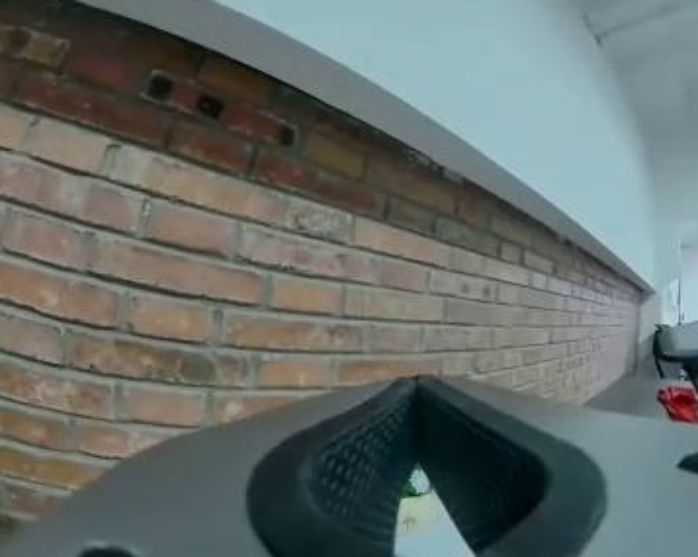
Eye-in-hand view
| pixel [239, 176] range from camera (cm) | 40.0 |
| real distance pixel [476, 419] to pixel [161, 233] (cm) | 40.6 |
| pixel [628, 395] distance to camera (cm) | 109.9 |
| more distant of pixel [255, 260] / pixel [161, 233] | pixel [255, 260] |
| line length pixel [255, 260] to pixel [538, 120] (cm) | 69.1 |
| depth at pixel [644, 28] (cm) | 76.2 |
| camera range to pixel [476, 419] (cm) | 7.7 |
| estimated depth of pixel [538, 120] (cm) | 55.0 |
